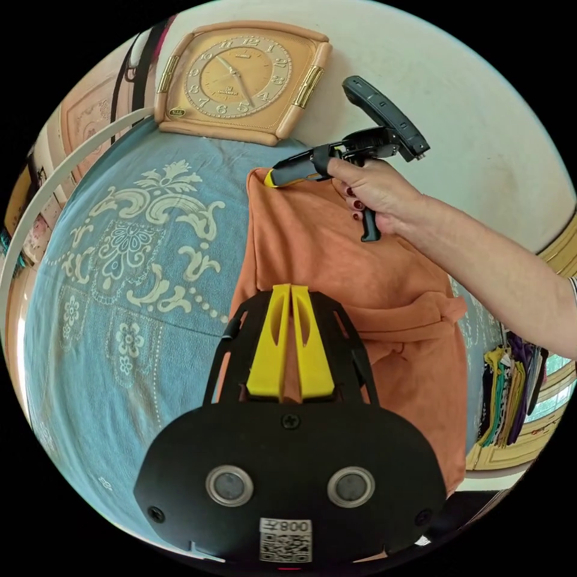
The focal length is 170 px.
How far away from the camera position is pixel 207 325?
0.176 m

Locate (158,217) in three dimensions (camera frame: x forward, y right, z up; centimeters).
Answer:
(19.7, -20.3, 11.7)

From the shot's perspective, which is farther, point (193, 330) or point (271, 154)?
point (271, 154)

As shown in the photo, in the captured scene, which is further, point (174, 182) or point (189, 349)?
point (174, 182)

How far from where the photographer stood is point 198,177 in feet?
0.809

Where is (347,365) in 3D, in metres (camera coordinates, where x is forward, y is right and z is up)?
(0.070, 0.026, -0.032)

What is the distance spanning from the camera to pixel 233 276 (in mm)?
207

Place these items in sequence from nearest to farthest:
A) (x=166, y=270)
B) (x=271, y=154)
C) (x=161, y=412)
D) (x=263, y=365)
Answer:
(x=263, y=365), (x=161, y=412), (x=166, y=270), (x=271, y=154)

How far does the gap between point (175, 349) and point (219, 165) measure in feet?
1.136

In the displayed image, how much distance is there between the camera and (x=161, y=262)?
0.181 m

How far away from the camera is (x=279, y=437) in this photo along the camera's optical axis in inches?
1.66

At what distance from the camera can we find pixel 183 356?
0.156 m

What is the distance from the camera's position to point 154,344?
0.488 feet

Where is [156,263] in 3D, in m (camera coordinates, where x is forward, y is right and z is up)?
(0.178, -0.174, 0.039)

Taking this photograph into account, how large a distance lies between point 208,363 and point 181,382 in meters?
0.039

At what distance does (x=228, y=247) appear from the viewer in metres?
0.218

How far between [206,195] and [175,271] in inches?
5.77

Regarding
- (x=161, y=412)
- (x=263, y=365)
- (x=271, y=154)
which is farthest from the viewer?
(x=271, y=154)

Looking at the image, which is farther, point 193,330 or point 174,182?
point 174,182

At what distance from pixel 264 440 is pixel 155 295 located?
0.203 meters

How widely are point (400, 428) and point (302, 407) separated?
0.124 ft

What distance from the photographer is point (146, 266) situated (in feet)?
0.562
